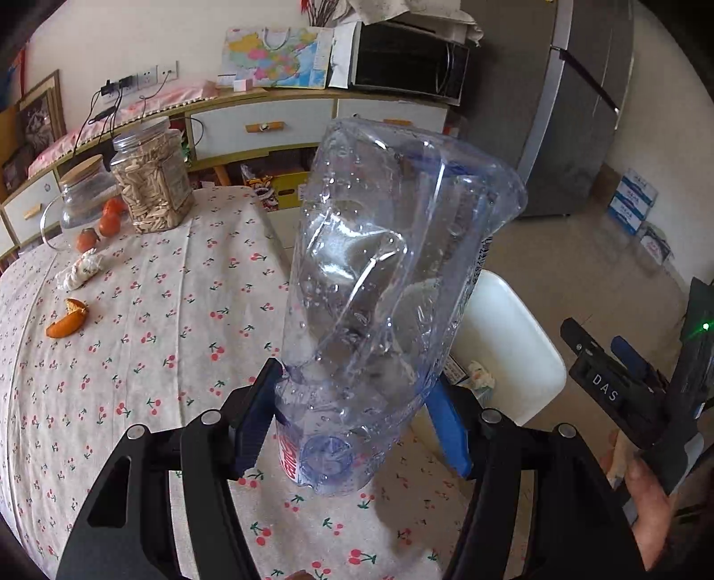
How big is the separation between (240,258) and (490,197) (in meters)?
0.285

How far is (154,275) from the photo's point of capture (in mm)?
259

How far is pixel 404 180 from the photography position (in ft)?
0.225

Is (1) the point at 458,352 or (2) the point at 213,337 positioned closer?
(2) the point at 213,337

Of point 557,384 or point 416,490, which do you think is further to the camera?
point 557,384

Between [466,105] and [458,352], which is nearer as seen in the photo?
[458,352]

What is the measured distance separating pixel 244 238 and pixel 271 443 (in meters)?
0.246

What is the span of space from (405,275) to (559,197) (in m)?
1.491

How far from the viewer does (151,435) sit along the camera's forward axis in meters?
0.062

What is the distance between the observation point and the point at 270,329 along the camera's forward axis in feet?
0.784

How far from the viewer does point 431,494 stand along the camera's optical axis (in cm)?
20.2

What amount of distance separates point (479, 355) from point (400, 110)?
2.923ft

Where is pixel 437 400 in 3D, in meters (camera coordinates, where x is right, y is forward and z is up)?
(0.031, 0.092, -0.039)

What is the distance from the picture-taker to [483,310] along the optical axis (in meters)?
0.418

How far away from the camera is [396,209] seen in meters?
0.071

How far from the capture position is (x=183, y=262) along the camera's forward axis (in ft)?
0.903

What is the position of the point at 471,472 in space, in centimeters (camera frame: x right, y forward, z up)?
(3.2, 5.8, -4.8)

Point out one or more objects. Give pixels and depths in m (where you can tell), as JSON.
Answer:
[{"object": "crushed clear plastic bottle", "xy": [384, 286]}, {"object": "tablecloth", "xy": [134, 339], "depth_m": 0.205}, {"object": "crumpled tissue", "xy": [83, 270]}]
